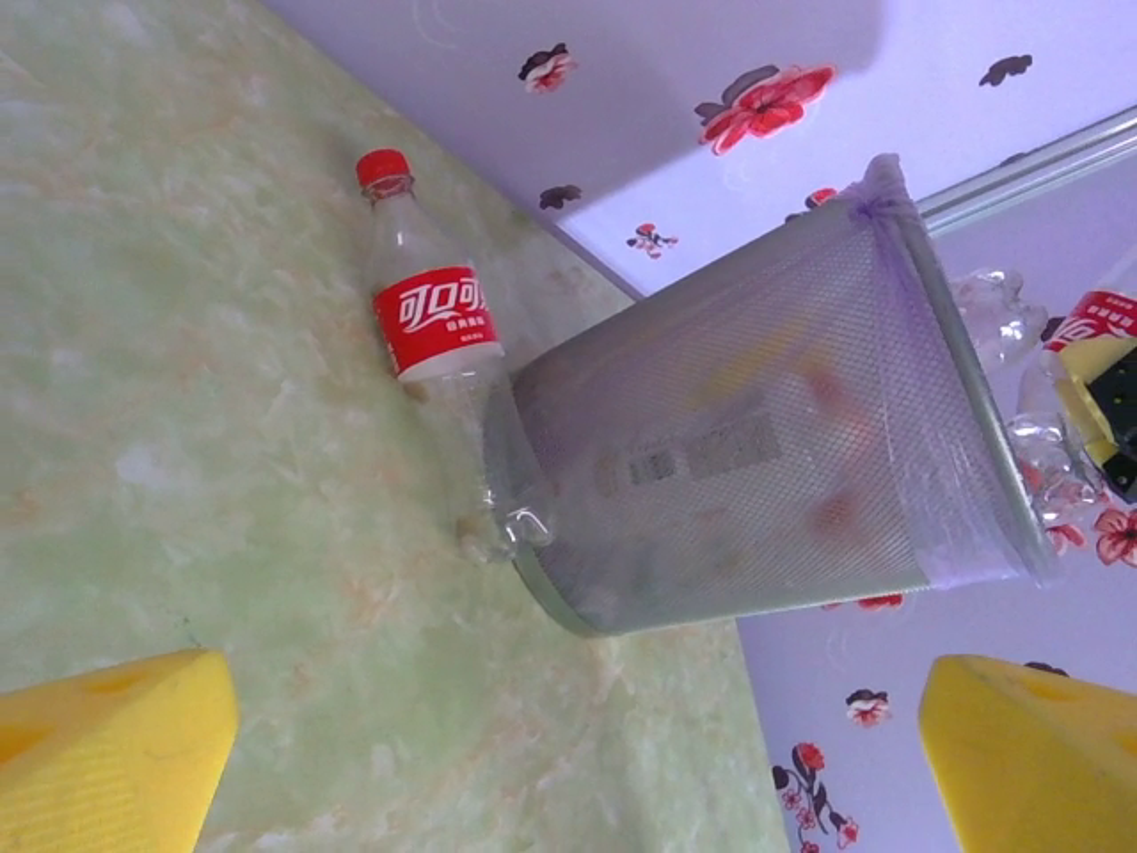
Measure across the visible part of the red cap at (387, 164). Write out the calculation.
Real size ~ 2.9 cm
Endpoints: (358, 174), (405, 158)
Size in the image = sqrt((405 - 358)**2 + (174 - 158)**2) = 50 px
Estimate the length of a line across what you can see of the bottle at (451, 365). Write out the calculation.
Real size ~ 24.5 cm
Endpoints: (376, 152), (516, 551)
Size in the image = sqrt((516 - 376)**2 + (551 - 152)**2) = 423 px
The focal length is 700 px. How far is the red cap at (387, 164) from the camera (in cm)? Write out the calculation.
Distance = focal length * real size / size in the image = 700 * 2.9 / 50 = 40.6 cm
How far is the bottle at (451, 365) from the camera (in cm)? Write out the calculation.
Distance = focal length * real size / size in the image = 700 * 24.5 / 423 = 40.5 cm
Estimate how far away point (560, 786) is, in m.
0.413
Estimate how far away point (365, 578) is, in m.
0.339
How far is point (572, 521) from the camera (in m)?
0.425
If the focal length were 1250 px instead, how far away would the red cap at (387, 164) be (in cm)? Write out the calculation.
Distance = focal length * real size / size in the image = 1250 * 2.9 / 50 = 72.5 cm
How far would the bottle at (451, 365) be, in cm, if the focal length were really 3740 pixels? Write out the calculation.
Distance = focal length * real size / size in the image = 3740 * 24.5 / 423 = 216.6 cm
